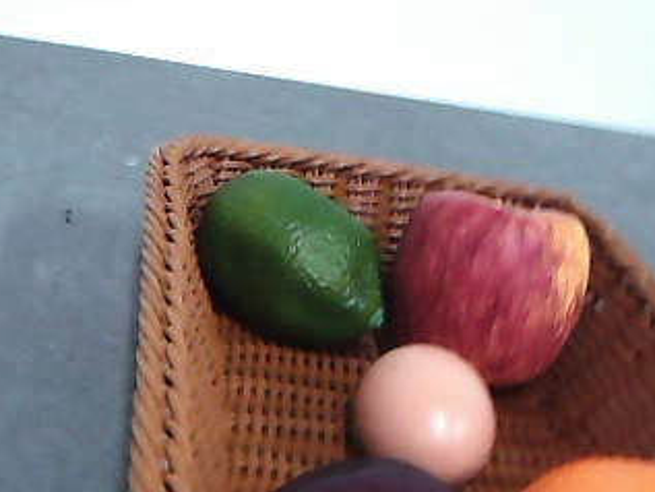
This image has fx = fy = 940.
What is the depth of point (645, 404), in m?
0.327
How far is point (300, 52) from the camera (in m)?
0.702
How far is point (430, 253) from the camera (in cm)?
34.7
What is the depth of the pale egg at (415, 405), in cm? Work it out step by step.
Actual span: about 4.5 cm
Edges: (360, 386), (495, 433)
Span in the image = sqrt((495 - 360)^2 + (433 - 386)^2) = 143 px
Distance from the camera = focal length * actual span / span in the image = 940 * 4.5 / 143 = 29.6 cm
